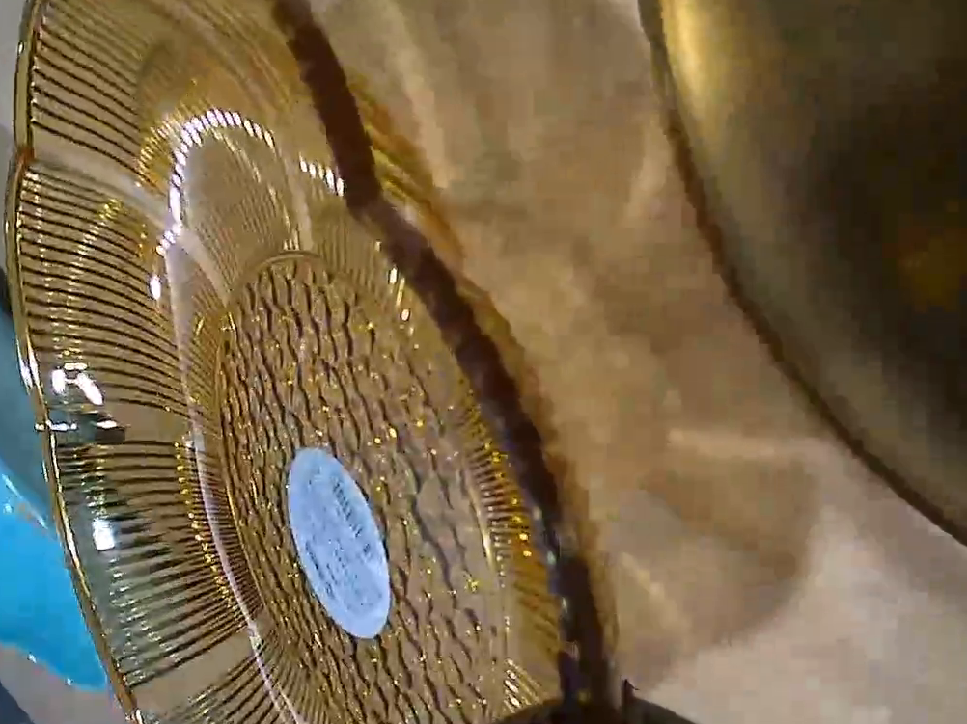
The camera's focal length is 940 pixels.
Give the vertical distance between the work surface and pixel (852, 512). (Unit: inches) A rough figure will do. around 0 inches
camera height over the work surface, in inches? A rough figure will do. around 6 inches
